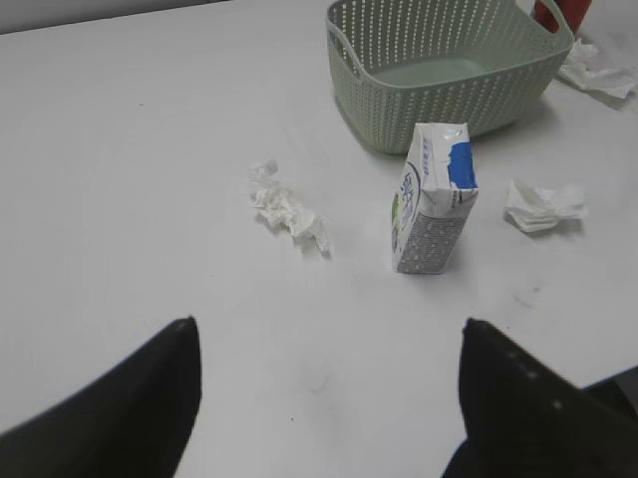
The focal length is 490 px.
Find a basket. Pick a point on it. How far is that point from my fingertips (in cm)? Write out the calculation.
Where the fingertips would meet: pixel (330, 355), depth ≈ 12.0 cm
Basket: pixel (413, 62), depth ≈ 55.8 cm
Forward = object depth - fingertip depth = 55.8 - 12.0 = 43.8 cm
Right of the fingertips ≈ 10.2 cm
Down from the fingertips ≈ -21.6 cm
Total distance = √(forward² + right² + down²) = √(43.8² + 10.2² + (-21.6)²) = 49.9 cm
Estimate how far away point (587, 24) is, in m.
0.632
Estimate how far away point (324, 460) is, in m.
0.315
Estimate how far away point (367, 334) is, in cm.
36.7
